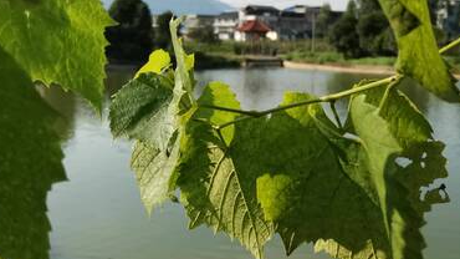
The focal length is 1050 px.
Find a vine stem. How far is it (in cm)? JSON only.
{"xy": [302, 102], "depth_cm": 70.0}
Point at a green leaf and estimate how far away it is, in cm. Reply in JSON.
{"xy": [320, 193], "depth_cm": 70.1}
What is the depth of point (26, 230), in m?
0.69
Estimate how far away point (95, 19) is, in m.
0.70
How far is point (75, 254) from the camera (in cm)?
97.6
